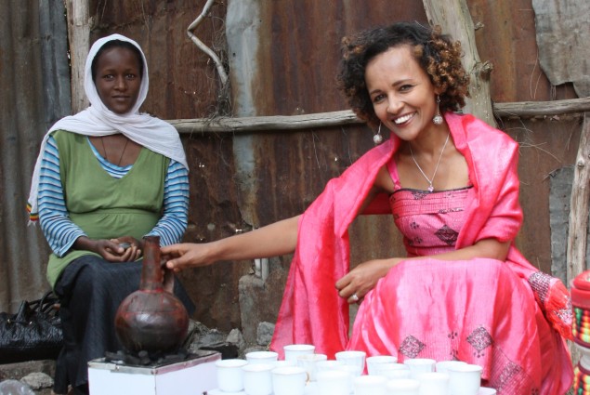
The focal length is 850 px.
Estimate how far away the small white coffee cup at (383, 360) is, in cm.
244.5
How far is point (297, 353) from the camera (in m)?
2.656
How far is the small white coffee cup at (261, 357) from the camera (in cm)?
254.5
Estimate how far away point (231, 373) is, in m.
2.423
